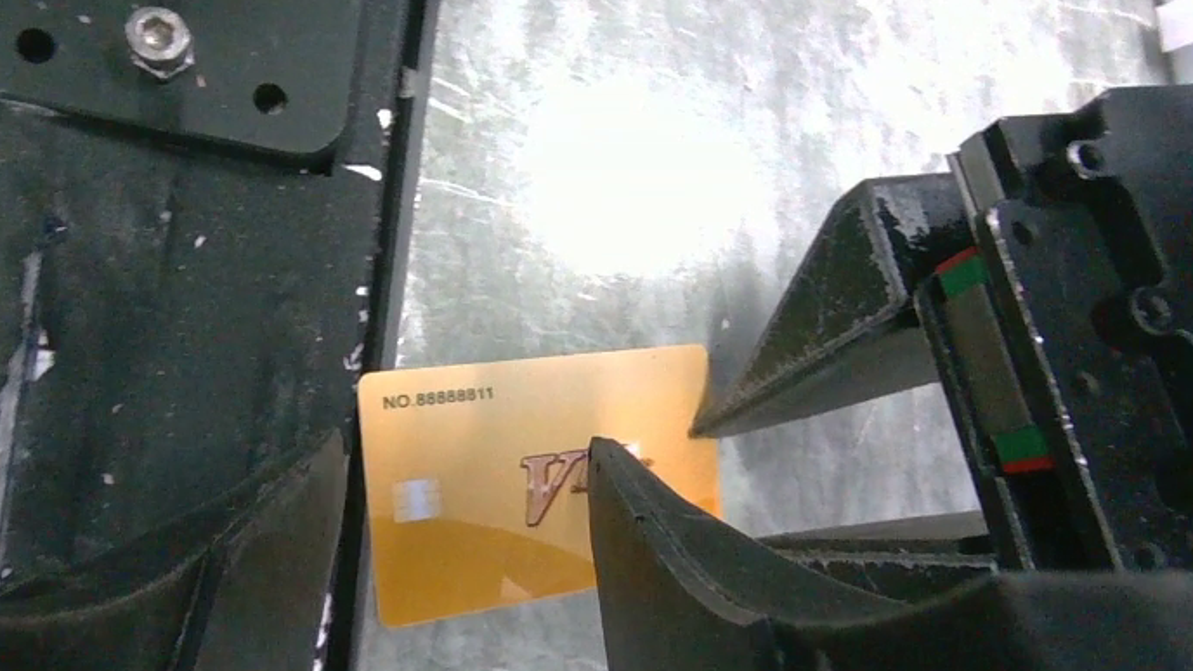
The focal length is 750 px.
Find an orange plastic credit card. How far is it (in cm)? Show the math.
Position in the image: (474, 429)
Endpoints: (531, 359), (553, 595)
Apparent span = √((553 - 531)² + (595 - 359)²) = 237 px
Real span ≈ 5.4 cm
Depth = focal length · real span / apparent span = 750 · 5.4 / 237 = 17.1 cm
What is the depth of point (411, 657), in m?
0.161
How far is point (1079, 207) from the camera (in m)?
0.098
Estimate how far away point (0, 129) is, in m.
0.134
